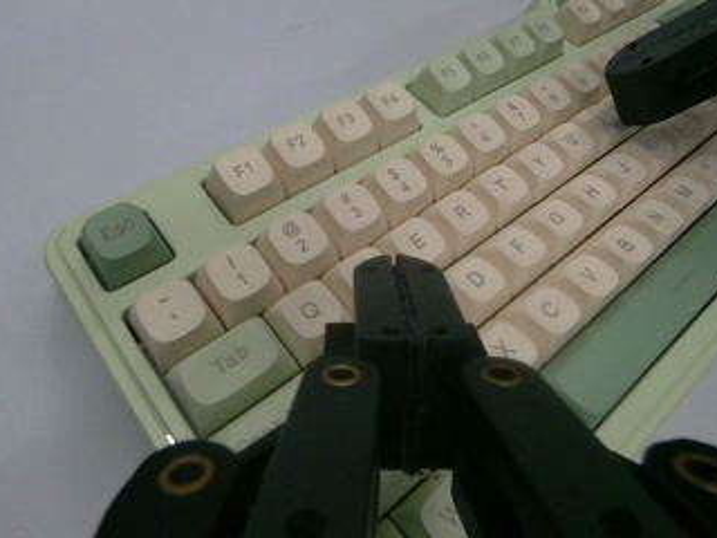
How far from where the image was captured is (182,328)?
11.4 centimetres

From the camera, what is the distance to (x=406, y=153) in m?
0.164

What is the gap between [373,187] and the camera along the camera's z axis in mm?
147

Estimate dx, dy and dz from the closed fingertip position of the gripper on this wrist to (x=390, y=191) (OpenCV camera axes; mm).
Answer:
(4, -31, 31)

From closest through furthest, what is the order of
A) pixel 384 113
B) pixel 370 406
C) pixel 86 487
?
pixel 370 406 → pixel 86 487 → pixel 384 113

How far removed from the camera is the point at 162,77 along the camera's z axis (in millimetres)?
219

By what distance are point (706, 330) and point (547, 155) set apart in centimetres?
7.1

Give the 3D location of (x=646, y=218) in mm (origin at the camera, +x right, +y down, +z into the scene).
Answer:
(91, -16, 157)

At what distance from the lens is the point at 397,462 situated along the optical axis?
7.9 cm

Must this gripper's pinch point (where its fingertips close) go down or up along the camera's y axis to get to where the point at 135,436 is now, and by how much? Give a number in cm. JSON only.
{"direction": "down", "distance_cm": 3.8}

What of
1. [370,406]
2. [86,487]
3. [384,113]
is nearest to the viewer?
[370,406]

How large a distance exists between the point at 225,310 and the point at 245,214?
0.032 m

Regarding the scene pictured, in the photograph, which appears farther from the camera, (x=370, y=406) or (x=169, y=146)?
(x=169, y=146)

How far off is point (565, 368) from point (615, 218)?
0.208 ft

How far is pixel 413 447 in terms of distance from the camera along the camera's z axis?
0.078 metres

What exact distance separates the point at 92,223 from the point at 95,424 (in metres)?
0.056

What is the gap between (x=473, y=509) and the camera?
0.068 m

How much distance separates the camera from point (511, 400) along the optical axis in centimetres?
6.4

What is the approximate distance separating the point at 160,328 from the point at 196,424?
0.078 feet

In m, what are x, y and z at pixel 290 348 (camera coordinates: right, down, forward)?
(-0.017, 0.020, 0.122)

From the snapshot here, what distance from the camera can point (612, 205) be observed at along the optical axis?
159mm

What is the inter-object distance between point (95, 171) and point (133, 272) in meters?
0.083

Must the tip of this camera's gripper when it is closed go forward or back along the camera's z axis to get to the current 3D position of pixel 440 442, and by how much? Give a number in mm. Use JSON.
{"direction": "back", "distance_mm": 36}

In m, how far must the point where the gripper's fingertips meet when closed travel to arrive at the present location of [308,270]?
0.027

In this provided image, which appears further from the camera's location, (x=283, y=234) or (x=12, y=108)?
(x=12, y=108)

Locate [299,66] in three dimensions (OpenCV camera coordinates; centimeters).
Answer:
(-2.9, -9.8, 23.3)
